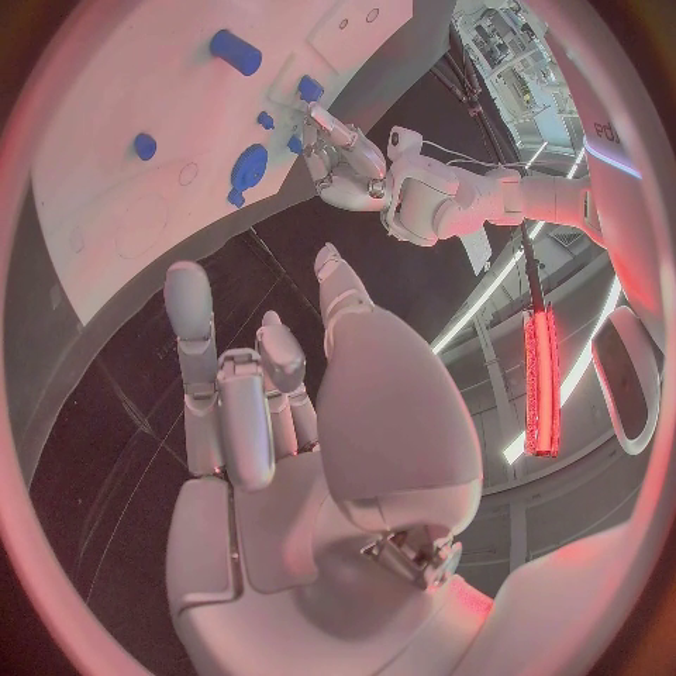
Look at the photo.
[request] Please tell me the depth of the spot at pixel x=485, y=428 as seen from the camera. Give it in millimetres.
[reply] 2017
[request] how much deeper in the frame is the spot at pixel x=383, y=245 than the spot at pixel x=186, y=162
Give it in millimetres.
[reply] 879
[request] Which is more close to camera, the spot at pixel x=244, y=148 or the spot at pixel x=471, y=257?
[reply] spot at pixel x=244, y=148
[request] Which one's nearer, the spot at pixel x=376, y=262 or the spot at pixel x=475, y=362?
[reply] spot at pixel x=376, y=262
